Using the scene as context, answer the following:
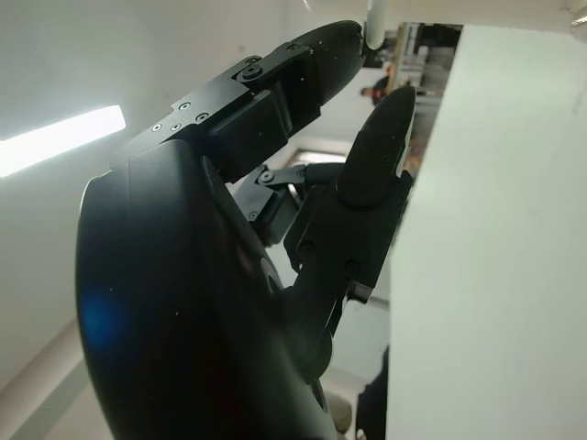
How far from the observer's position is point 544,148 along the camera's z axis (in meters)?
0.206

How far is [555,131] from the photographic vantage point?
7.66 inches

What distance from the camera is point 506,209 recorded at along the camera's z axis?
248 mm

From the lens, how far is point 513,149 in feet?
0.827

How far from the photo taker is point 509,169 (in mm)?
255

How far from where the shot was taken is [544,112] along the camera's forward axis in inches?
8.30

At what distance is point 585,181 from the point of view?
6.38 inches

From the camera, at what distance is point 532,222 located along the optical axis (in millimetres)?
209
